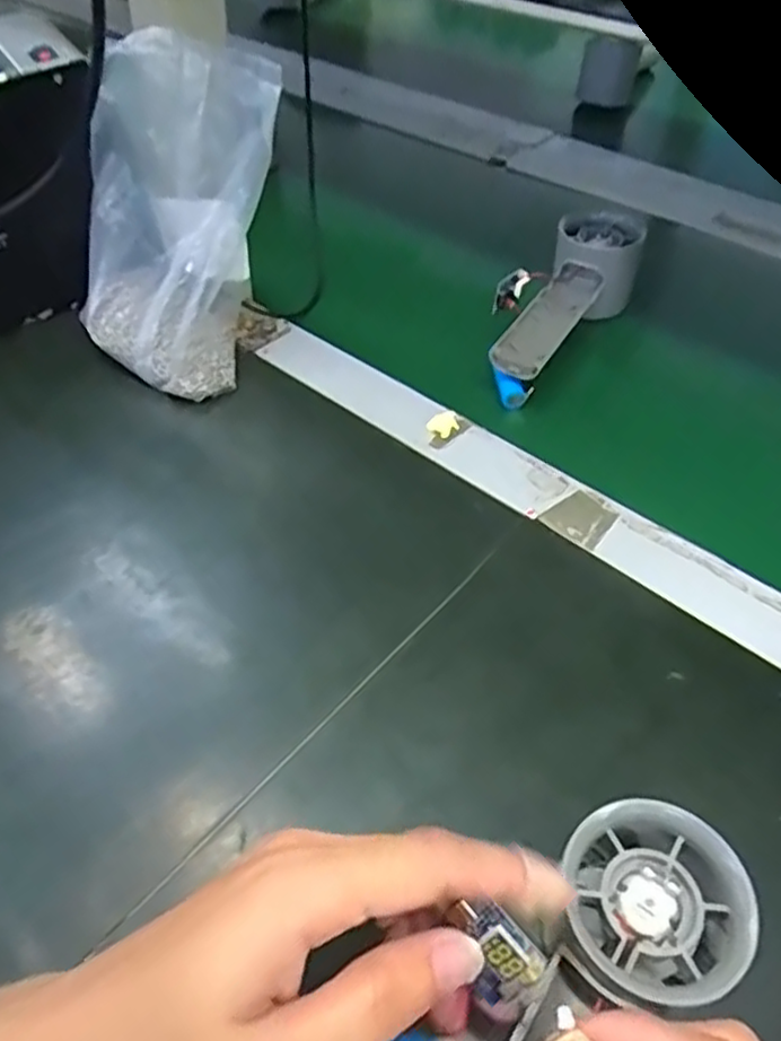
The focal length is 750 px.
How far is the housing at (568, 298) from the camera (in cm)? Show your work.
Edges: (620, 212), (526, 386)
Physical size ≈ 13.1 cm
Size in pixels = √((620 - 526)² + (386 - 212)²) = 198 px
Distance from the camera = focal length × physical size / size in pixels = 750 × 13.1 / 198 = 49.6 cm
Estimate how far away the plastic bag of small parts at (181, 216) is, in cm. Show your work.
Edges: (203, 42), (148, 386)
Physical size ≈ 20.8 cm
Size in pixels = √((203 - 148)² + (386 - 42)²) = 348 px
Distance from the camera = focal length × physical size / size in pixels = 750 × 20.8 / 348 = 44.8 cm
